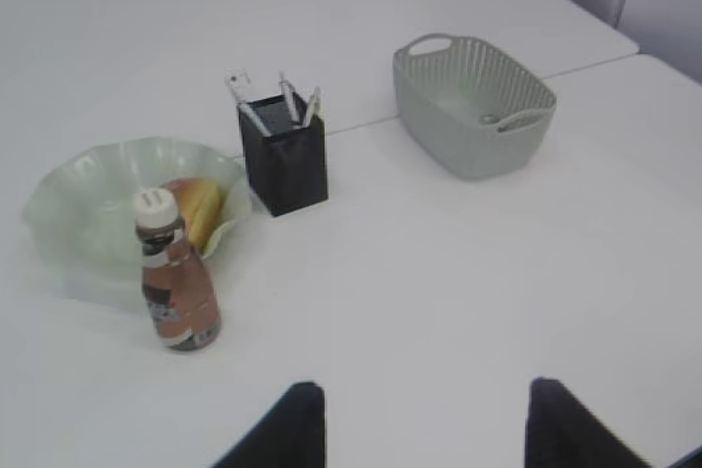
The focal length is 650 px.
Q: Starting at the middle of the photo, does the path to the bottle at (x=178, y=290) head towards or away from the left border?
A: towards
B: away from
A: A: towards
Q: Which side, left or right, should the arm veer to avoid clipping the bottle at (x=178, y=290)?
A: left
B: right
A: B: right
